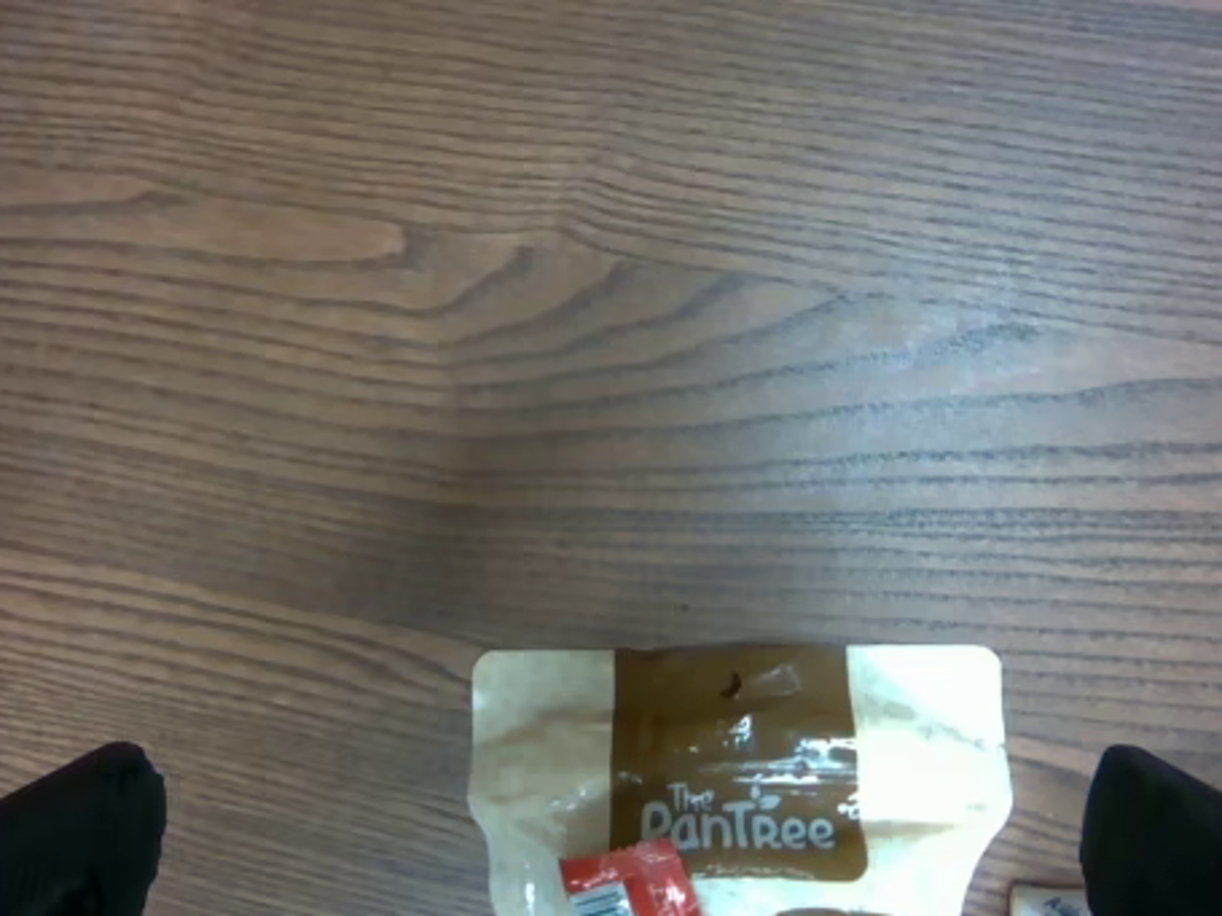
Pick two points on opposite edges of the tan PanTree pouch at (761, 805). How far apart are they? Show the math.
True span ~ 15.5 cm
Edges: (471, 805), (1008, 805)
Apparent span = 1008 - 471 = 537 px
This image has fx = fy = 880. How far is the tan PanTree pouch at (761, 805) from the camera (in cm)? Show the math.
Distance = focal length * true span / apparent span = 880 * 15.5 / 537 = 25.4 cm
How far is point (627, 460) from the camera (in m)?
0.26
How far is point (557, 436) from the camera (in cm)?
26.5
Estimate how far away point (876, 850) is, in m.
0.24
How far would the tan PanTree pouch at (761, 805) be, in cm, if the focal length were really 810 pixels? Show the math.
Distance = focal length * true span / apparent span = 810 * 15.5 / 537 = 23.4 cm
